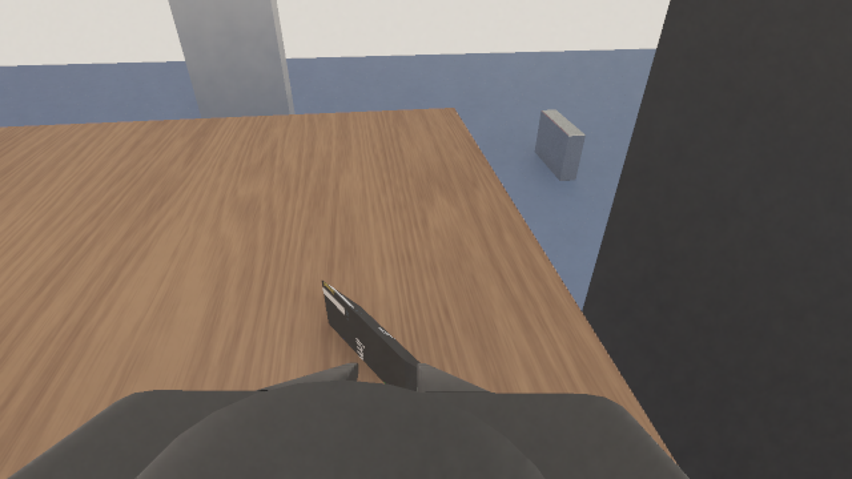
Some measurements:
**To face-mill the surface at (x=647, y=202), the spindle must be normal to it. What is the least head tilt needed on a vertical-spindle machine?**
90 deg

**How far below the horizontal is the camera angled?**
35 deg

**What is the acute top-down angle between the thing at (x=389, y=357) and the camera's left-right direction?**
49 deg

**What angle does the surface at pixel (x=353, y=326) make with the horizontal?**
90 deg

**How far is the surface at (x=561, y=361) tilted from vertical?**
90 deg

